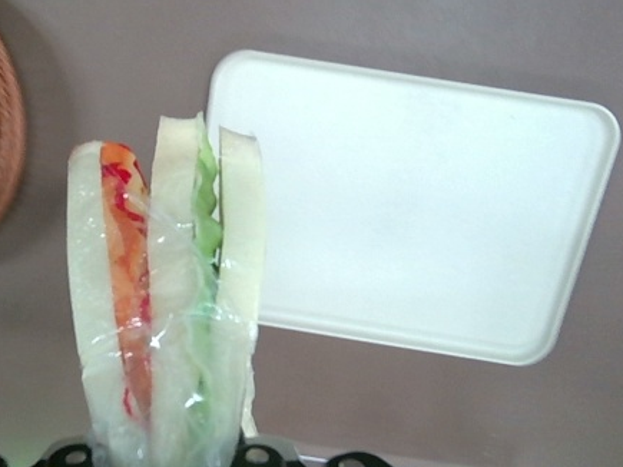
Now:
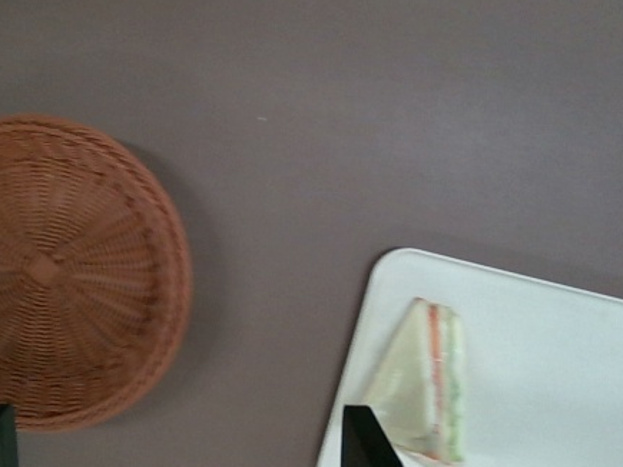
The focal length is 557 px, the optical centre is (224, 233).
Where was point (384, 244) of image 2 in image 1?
[224, 50]
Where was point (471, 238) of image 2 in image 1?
[314, 36]
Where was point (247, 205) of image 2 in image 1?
[83, 26]
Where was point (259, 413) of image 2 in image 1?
hidden
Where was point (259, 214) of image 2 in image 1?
[97, 34]
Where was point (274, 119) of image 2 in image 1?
out of view
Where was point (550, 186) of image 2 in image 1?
out of view
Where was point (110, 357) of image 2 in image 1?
out of view
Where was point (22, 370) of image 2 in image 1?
out of view
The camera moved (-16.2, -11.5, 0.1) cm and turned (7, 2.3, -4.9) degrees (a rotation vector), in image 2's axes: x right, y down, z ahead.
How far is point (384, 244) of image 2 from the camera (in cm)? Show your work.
Same point in image 1: (224, 50)
Lens distortion: small
With the camera's turn undone = (224, 50) rotated by (-7, -2.3, 4.9) degrees = (214, 122)
Disparity in x = 214 - 384 = -170 px
Pixels from centre = 214 - 224 = -10 px
Depth = (focal length * move right - pixels from centre * move ahead) / disparity = (557 * (-16.2) - (-10) * 0.1) / (-170) = (-9023.4 - (-1)) / (-170) = -9022.4 / (-170) = 53.1 cm
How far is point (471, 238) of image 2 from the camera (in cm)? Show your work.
Same point in image 1: (314, 36)
Lens distortion: small
With the camera's turn undone = (314, 36) rotated by (-7, -2.3, 4.9) degrees = (302, 118)
Disparity in x = 302 - 471 = -169 px
Pixels from centre = 302 - 224 = 78 px
Depth = (focal length * move right - pixels from centre * move ahead) / disparity = (557 * (-16.2) - 78 * 0.1) / (-169) = (-9023.4 - 7.8) / (-169) = -9031.2 / (-169) = 53.4 cm
